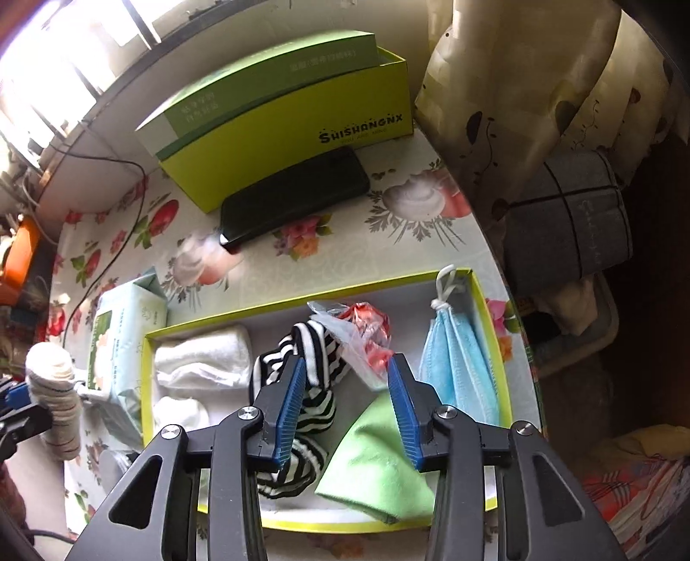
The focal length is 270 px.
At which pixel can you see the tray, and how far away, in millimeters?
[302,300], 175 millimeters

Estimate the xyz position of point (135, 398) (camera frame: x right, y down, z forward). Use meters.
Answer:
(-0.186, 0.094, 0.168)

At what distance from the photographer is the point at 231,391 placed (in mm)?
190

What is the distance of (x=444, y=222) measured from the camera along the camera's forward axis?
21.0cm

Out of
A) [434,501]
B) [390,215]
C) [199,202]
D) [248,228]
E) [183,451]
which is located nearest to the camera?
[183,451]

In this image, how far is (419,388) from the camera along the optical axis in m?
0.093

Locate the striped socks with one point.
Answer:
[311, 358]

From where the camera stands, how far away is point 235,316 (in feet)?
0.605

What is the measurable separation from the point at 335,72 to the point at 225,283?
8.97 inches

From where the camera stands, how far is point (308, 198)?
243 millimetres

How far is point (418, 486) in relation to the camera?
0.112 metres

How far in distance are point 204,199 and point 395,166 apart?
0.222 meters

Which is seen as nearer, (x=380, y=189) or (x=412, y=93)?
(x=380, y=189)

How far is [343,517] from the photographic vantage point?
0.130m

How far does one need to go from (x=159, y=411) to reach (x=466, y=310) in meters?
0.260

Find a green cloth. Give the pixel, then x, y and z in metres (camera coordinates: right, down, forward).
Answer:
(380, 462), at (0.018, 0.087, 0.116)

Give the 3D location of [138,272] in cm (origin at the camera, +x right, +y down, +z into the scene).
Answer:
(-29.0, -2.9, 29.0)

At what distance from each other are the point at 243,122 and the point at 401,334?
23.7cm

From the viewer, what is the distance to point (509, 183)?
0.265 m

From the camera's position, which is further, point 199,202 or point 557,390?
point 557,390
